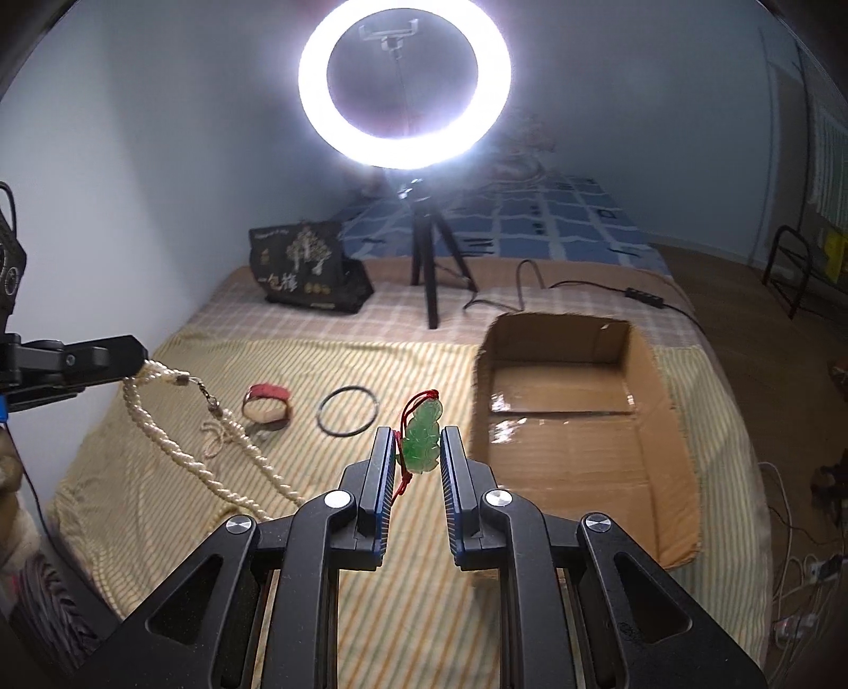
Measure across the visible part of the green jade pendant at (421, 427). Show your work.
True size: about 2.9 cm
Endpoints: (419, 473), (423, 401)
Size in pixels = sqrt((423 - 419)^2 + (473 - 401)^2) = 72 px
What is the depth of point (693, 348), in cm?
32.2
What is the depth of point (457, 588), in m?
0.20
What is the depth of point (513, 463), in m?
0.27
